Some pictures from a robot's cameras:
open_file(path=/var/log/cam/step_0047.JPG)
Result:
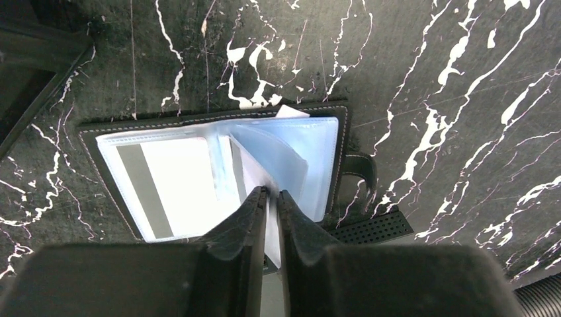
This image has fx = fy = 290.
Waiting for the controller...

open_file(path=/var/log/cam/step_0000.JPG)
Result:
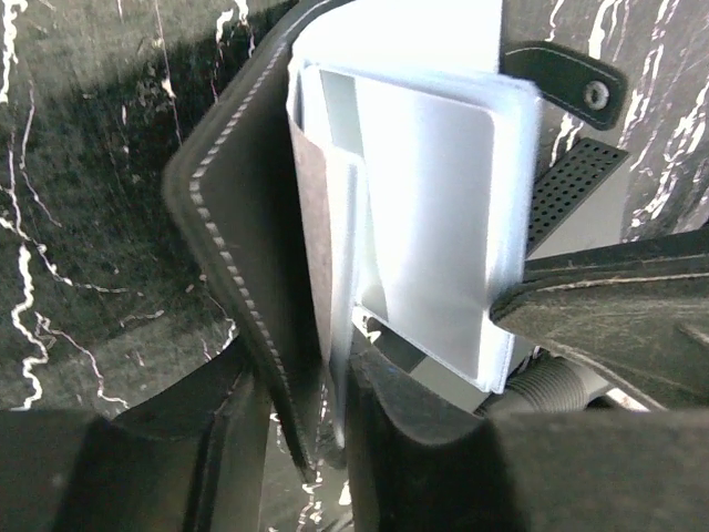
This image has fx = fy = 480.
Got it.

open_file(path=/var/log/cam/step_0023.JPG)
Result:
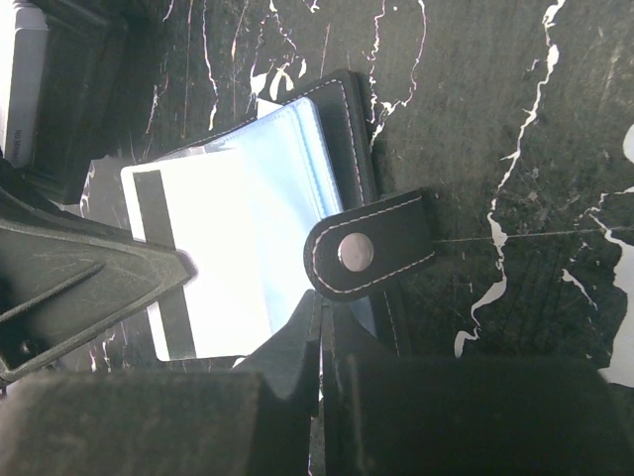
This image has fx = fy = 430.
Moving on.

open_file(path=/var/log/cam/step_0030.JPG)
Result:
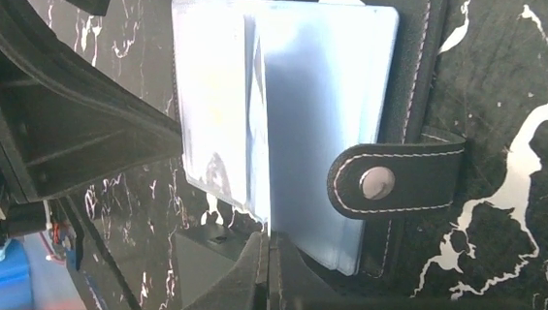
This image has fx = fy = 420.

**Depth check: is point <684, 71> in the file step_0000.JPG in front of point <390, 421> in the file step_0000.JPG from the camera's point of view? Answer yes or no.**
no

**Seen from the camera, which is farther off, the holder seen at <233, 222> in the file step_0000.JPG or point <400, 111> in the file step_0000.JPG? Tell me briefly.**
Point <400, 111> in the file step_0000.JPG is further away.

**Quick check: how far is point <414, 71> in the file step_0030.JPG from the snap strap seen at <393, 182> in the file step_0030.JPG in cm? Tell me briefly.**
roughly 3.8 centimeters

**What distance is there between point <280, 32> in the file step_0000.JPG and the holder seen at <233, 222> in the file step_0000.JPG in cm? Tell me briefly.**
They're about 5.4 centimeters apart.

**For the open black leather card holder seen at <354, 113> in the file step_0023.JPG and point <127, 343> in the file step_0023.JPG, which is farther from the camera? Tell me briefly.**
point <127, 343> in the file step_0023.JPG

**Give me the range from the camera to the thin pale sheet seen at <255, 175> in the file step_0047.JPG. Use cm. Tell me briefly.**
Roughly 15.8 centimeters.

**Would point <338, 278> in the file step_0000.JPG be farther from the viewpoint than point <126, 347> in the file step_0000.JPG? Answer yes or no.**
no

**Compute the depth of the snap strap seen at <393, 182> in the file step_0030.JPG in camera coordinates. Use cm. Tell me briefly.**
11.5 centimeters, roughly.

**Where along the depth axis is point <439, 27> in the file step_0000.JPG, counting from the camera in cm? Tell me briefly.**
Maybe 13.9 centimeters.

